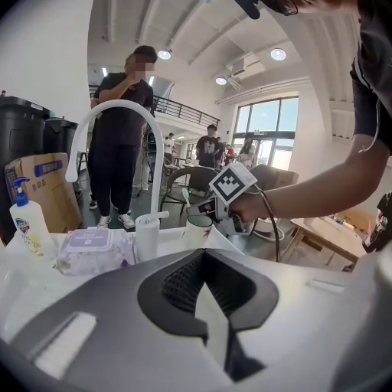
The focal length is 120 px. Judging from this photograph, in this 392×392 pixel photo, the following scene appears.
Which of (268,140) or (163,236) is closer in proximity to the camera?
(163,236)

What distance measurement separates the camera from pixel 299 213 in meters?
0.187

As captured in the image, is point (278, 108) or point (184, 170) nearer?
point (184, 170)

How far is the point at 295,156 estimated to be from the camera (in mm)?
3072

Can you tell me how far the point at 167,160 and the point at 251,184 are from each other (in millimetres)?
2769

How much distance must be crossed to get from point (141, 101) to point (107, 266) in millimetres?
1127

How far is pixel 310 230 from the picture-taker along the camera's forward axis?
65.5 cm

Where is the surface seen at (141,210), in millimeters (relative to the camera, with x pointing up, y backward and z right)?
(-190, -1481, -733)

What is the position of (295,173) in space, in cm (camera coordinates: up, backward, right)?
(64.4, -257.9, 282.5)

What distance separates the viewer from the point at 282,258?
0.865m

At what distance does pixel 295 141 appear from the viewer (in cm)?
301.0

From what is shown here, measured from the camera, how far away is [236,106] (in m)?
5.042

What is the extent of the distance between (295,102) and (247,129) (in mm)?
2576

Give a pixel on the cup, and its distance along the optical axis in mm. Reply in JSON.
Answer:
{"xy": [198, 229], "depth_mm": 311}

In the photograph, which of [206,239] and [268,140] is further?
[268,140]

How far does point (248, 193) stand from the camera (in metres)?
0.241

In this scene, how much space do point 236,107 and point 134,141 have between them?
21.484ft

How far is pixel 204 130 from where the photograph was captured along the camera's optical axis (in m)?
5.616
